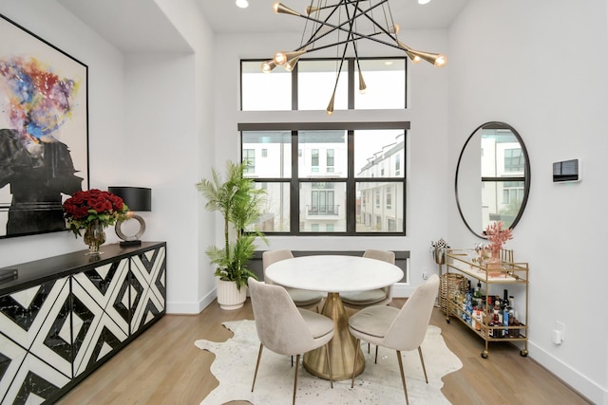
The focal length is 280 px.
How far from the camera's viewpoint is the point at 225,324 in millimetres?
3143

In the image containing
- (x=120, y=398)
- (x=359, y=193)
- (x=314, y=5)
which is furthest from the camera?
(x=359, y=193)

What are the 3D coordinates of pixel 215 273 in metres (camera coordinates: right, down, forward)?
(-1.13, 0.91, 3.62)

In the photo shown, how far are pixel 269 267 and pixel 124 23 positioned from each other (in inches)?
111

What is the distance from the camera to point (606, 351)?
1.86 meters

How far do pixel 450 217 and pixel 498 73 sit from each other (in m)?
1.81

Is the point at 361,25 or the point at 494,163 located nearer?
the point at 494,163

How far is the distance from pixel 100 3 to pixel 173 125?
4.15ft

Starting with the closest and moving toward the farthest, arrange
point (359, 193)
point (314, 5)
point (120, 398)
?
point (120, 398), point (314, 5), point (359, 193)

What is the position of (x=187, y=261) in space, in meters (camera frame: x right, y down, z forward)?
(-1.42, 0.72, 3.46)

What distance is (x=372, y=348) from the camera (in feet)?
8.66

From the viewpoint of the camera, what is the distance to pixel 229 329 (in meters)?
3.04

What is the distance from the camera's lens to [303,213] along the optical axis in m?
4.24

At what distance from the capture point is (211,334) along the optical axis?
9.64ft

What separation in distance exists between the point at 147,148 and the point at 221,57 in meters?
1.73

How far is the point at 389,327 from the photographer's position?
73.7 inches

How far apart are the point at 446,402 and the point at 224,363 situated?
1692 mm

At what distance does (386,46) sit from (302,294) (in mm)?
3594

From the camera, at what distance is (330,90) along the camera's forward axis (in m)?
4.23

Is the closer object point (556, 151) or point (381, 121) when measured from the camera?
point (556, 151)

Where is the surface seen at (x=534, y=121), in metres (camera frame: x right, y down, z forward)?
(2.01, -0.70, 2.48)

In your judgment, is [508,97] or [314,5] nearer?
[508,97]

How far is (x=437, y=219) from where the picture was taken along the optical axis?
4.01 metres
